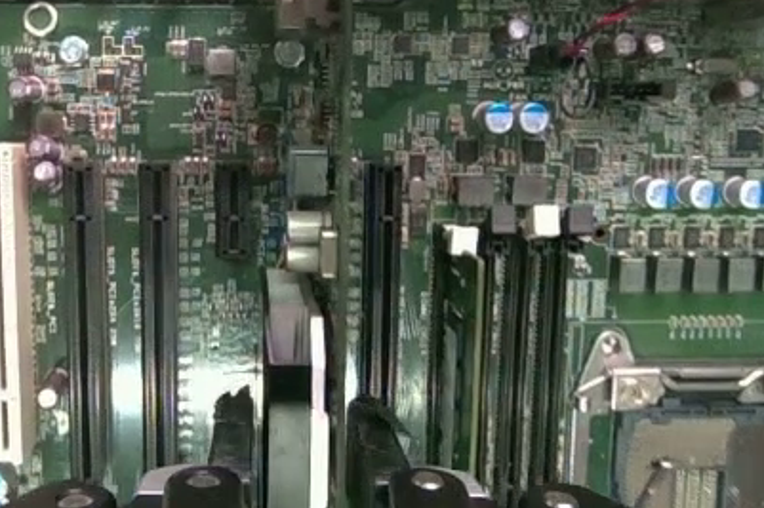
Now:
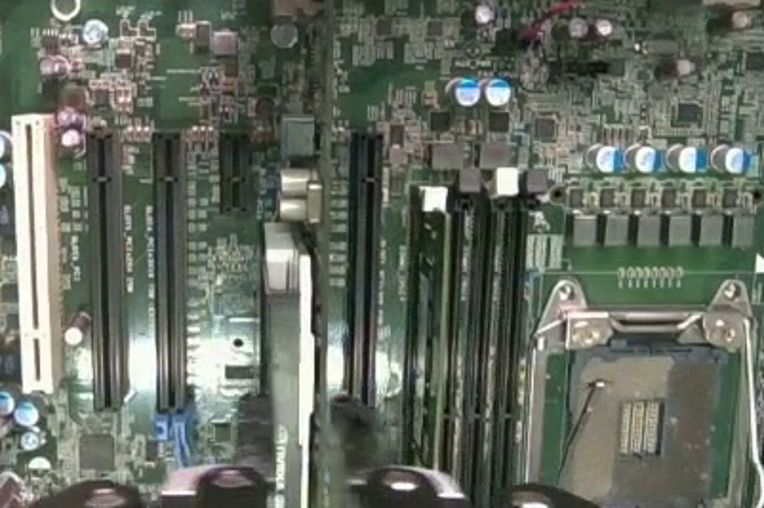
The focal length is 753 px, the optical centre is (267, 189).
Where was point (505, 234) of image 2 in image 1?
[542, 279]
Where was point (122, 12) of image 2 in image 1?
[105, 27]
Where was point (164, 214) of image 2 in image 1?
[152, 256]
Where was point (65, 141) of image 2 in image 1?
[38, 174]
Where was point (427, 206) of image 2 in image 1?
[455, 249]
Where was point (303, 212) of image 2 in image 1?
[315, 261]
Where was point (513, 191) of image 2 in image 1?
[554, 231]
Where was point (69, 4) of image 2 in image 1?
[44, 18]
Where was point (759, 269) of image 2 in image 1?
out of view
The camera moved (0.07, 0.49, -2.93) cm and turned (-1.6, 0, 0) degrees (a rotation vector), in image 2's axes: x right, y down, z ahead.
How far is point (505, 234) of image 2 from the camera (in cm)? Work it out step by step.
In image 1: (542, 279)
Lens distortion: small
Corrected for the turn = (542, 279) rotated by (1.6, 0, 0) degrees = (541, 258)
Shift in x = 541 - 505 = 36 px
Pixels from centre = 541 - 267 = 274 px
Depth = (focal length · move right - pixels from centre · move ahead) / shift = (753 · 0.07 - 274 · (-2.93)) / 36 = (52.71 - (-802.82)) / 36 = 855.53 / 36 = 23.8 cm
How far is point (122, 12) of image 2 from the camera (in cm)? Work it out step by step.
In image 1: (105, 27)
Lens distortion: small
Corrected for the turn = (105, 27) rotated by (1.6, 0, 0) degrees = (104, 5)
Shift in x = 104 - 122 = -18 px
Pixels from centre = 104 - 267 = -163 px
Depth = (focal length · move right - pixels from centre · move ahead) / shift = (753 · 0.07 - (-163) · (-2.93)) / (-18) = (52.71 - 477.59) / (-18) = -424.88 / (-18) = 23.6 cm
